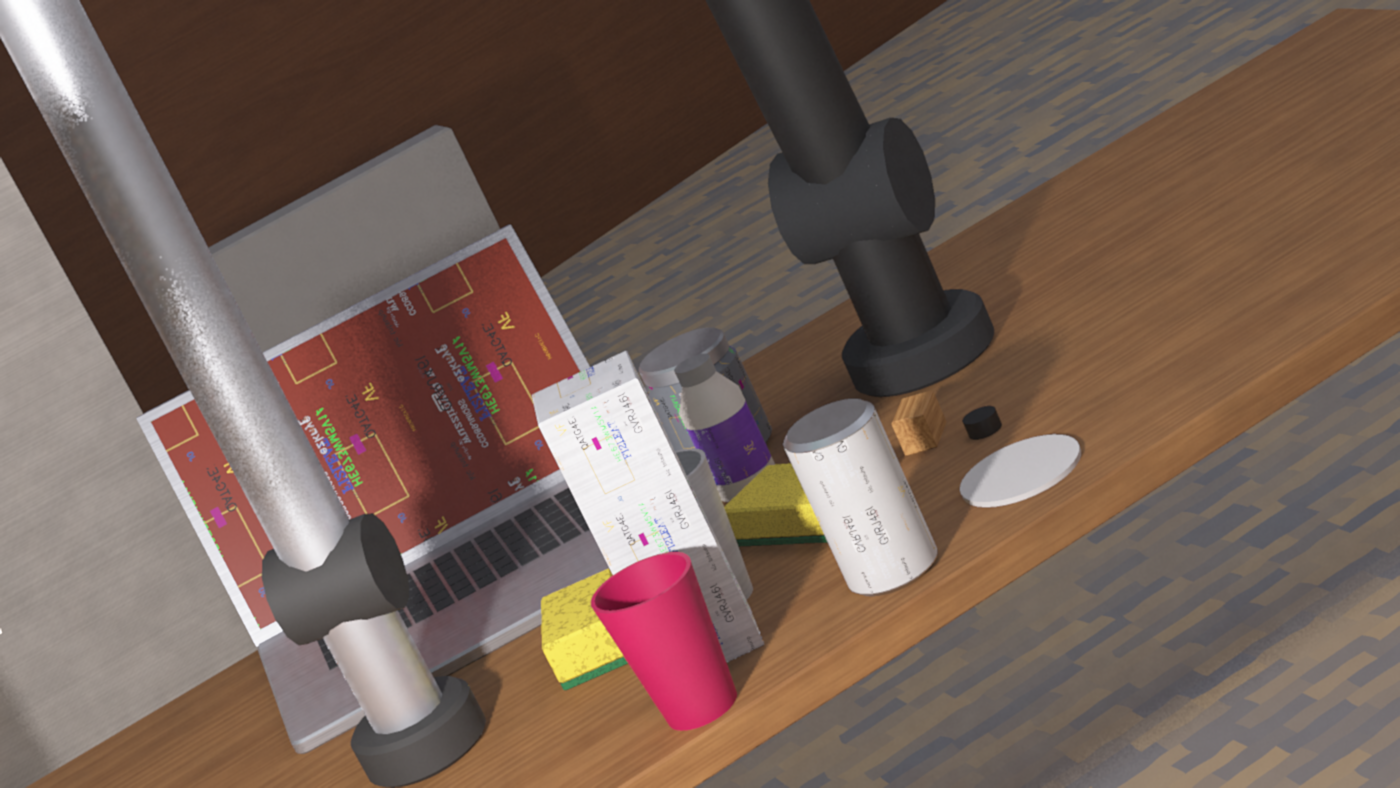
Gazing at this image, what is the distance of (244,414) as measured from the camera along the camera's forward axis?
1648 mm

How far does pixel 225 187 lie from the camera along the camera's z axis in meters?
4.704

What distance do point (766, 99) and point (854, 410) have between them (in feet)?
1.178

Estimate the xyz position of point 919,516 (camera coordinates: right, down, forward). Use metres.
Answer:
(0.149, 0.083, 1.679)

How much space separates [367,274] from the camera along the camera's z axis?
3433mm

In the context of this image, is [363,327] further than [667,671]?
Yes

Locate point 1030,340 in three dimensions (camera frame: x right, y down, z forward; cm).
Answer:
(26.4, -4.3, 198.0)

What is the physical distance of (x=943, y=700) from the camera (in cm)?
281.4

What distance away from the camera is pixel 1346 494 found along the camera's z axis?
2.849 meters

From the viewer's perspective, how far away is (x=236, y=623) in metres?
3.771

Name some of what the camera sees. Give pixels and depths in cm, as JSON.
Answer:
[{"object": "sponge", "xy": [577, 634], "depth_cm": 174.3}, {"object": "bottle", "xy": [721, 425], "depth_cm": 191.5}]

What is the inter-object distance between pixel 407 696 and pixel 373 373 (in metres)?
0.463

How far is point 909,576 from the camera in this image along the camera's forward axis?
65.74 inches

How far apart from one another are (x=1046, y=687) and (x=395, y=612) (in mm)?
1192

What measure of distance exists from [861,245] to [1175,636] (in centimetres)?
93.6

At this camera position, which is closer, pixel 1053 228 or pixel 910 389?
pixel 910 389

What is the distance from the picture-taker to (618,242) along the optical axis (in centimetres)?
512.9
